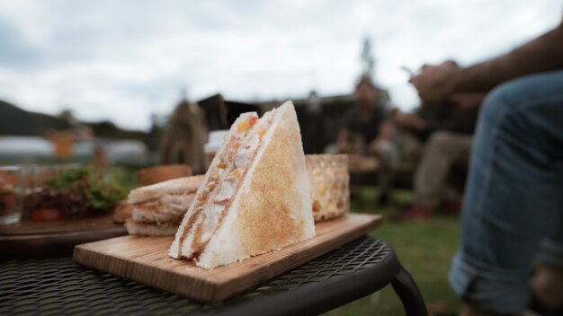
distance camera to the toasted sandwich at x=250, y=193: 0.275 meters.
the spot at x=165, y=197 vs the spot at x=229, y=225 farther: The spot at x=165, y=197.
depth at the spot at x=80, y=253: 0.298 meters.
